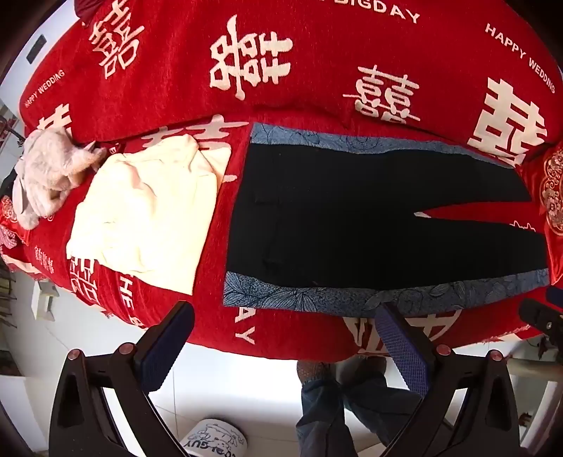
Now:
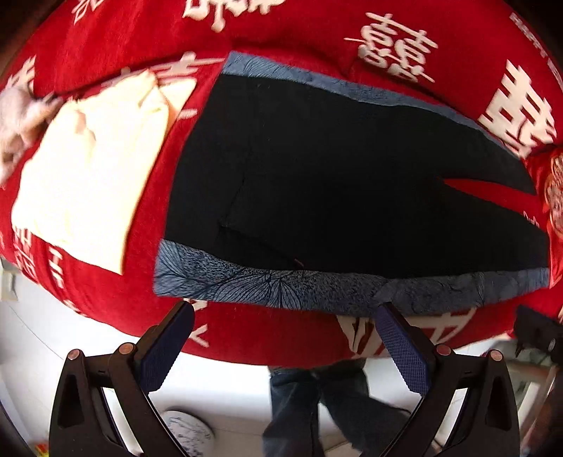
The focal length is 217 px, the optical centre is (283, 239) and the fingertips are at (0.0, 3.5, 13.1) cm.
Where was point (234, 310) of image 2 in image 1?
[273, 315]
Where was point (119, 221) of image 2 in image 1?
[189, 260]
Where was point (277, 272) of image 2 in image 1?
[300, 289]
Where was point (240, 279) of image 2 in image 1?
[278, 294]
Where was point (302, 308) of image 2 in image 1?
[317, 311]
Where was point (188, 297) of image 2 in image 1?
[245, 306]
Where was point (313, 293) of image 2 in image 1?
[323, 301]
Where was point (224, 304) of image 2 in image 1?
[267, 310]
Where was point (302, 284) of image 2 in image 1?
[316, 295]
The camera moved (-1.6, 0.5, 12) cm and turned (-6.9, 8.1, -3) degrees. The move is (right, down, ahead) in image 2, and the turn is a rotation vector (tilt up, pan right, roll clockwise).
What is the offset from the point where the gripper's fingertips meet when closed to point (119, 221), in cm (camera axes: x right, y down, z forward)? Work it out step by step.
In image 1: (189, 260)
Lens distortion: too large to triangulate
Estimated depth ≈ 20.0 cm
Right of the camera ≈ -19.2 cm
Down from the camera ≈ -2.0 cm
Offset = (right, down, depth) − fingertips = (-19.2, -2.0, 20.0) − (0.0, 3.5, 13.1) = (-19.2, -5.5, 6.9) cm
If I closed now, would that point be between the fingertips? no
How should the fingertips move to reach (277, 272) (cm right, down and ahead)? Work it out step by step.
In image 1: (300, 289)
Lens distortion: too large to triangulate
Estimated depth ≈ 19.1 cm
Right of the camera = (x − centre x) × depth ÷ focal length = (277 − 283) × 19.1 ÷ 217 = -0.5 cm
Down from the camera = (y − centre y) × depth ÷ focal length = (272 − 239) × 19.1 ÷ 217 = 2.9 cm
Offset = (right, down, depth) − fingertips = (-0.5, 2.9, 19.1) − (0.0, 3.5, 13.1) = (-0.5, -0.6, 6.0) cm
If I closed now, would that point be between the fingertips? no
